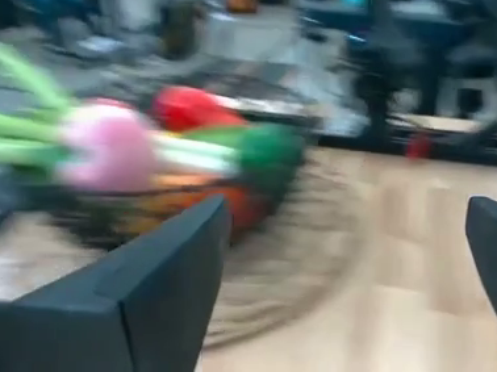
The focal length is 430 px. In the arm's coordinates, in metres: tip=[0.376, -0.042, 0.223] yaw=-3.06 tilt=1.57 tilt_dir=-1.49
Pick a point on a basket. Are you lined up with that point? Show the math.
Basket: pixel (151, 208)
Going straight down, the gripper lands: below the picture
Gap right in the picture ≈ -0.129 m
Gap up in the picture ≈ 0.199 m
Picture right, in the arm's axes = (cos(yaw), sin(yaw)) = (cos(-3.06), sin(-3.06)) = (-0.997, -0.082)
Picture up, in the arm's axes = (-sin(yaw), cos(yaw)) = (0.082, -0.997)
Move = gap right · picture right + gap up · picture up = -0.129 · (-0.997, -0.082) + 0.199 · (0.082, -0.997) = (0.145, -0.188) m
Target = tip + move = (0.376, -0.042) + (0.145, -0.188) = (0.521, -0.230) m
Length of the move = √(0.145² + (-0.188)²) = 0.237 m
Lined up (within 0.02 m)? 0.237 ≥ 0.02, so no
